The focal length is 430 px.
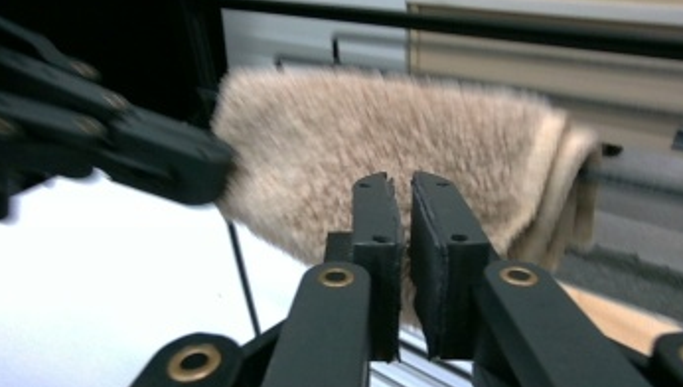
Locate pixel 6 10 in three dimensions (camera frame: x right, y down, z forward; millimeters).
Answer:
(-947, -519, 1240)

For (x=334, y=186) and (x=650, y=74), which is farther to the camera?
(x=650, y=74)

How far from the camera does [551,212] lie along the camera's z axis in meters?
0.116

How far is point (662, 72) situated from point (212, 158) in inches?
51.62

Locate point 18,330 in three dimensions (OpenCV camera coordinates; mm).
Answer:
(-307, 131, 427)

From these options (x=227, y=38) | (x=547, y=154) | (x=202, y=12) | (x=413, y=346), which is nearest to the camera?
(x=547, y=154)

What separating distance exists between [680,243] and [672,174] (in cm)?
42.1

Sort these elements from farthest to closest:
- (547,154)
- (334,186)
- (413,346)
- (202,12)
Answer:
(202,12)
(413,346)
(334,186)
(547,154)

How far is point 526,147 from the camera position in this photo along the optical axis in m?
0.114

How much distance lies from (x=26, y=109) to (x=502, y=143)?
0.150 metres

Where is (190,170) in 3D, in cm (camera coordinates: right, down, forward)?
(-5.4, -0.8, 15.6)

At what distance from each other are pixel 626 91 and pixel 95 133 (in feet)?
4.439

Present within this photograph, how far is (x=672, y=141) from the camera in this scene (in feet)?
3.745

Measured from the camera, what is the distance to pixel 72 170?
0.148m

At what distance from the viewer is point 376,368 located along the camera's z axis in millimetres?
364

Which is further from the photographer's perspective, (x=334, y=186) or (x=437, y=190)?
(x=334, y=186)

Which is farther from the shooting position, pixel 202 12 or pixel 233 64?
pixel 233 64

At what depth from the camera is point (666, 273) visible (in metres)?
1.216

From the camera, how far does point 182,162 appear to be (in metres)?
0.154

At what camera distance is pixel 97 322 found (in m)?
0.428

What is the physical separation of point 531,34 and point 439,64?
0.542 meters

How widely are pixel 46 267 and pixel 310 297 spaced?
547 mm

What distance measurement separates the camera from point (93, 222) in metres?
0.566
